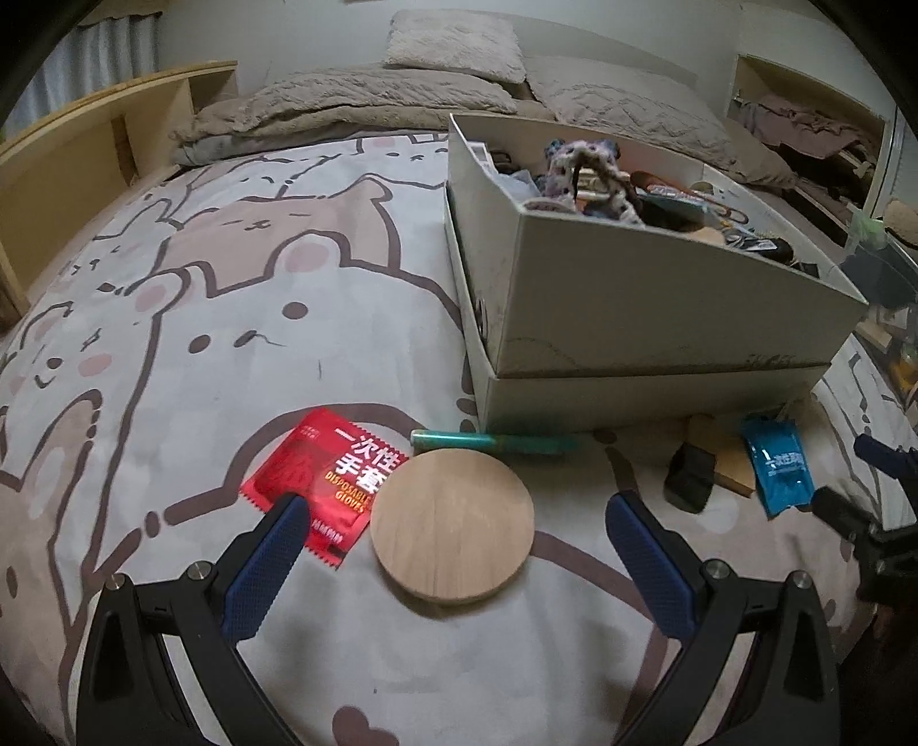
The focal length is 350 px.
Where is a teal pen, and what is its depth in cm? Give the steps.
Location: (422, 439)
Edges: (410, 439), (575, 446)
Size in pixels = √((575 − 410)² + (446 − 439)²) = 165 px
Actual size ≈ 8.1 cm
Distance from the camera = focal length × actual size / size in pixels = 350 × 8.1 / 165 = 17.2 cm
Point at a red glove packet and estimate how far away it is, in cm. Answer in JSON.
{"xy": [330, 459], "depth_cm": 16.0}
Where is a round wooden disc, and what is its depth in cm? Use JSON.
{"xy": [454, 519], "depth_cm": 13.2}
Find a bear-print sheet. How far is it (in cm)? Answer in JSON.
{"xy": [256, 291], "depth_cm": 25.3}
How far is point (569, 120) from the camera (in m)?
0.635
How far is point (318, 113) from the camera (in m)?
0.548
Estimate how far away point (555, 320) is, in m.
0.120
